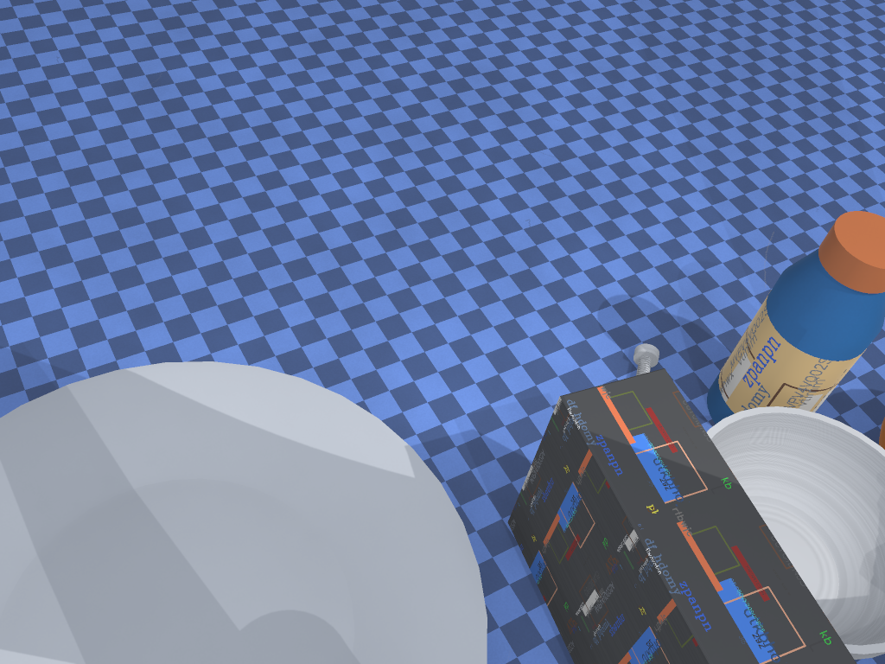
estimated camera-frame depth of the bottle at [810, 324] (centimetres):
35
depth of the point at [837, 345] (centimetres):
35
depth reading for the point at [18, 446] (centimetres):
34
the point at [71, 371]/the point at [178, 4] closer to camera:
point at [71, 371]
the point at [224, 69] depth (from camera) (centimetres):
52
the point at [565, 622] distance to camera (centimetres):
33
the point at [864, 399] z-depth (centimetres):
43
